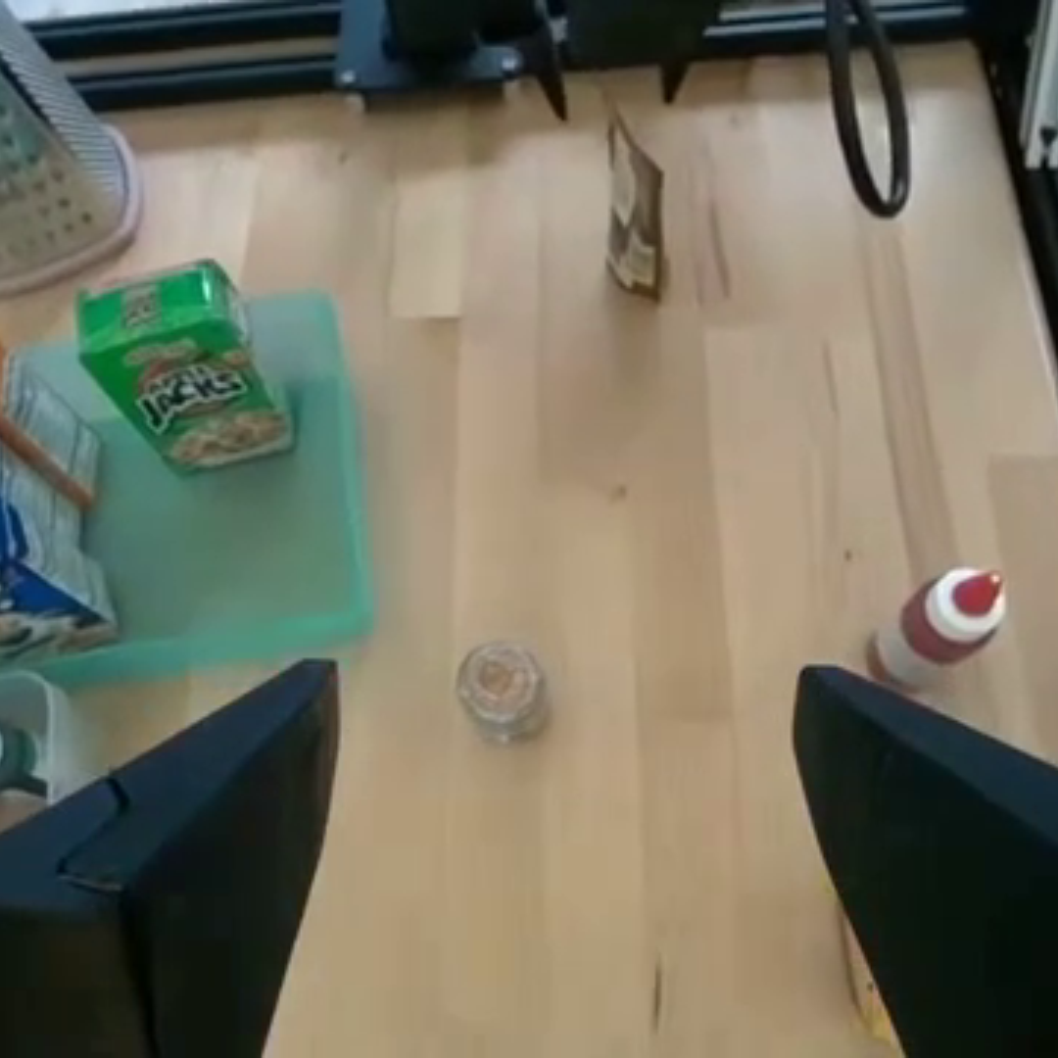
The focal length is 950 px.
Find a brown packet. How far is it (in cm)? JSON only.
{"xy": [633, 251], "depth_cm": 52.9}
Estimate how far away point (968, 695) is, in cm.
45.9
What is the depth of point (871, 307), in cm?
54.5
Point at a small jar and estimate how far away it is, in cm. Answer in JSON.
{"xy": [504, 677], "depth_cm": 43.3}
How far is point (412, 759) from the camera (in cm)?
47.9
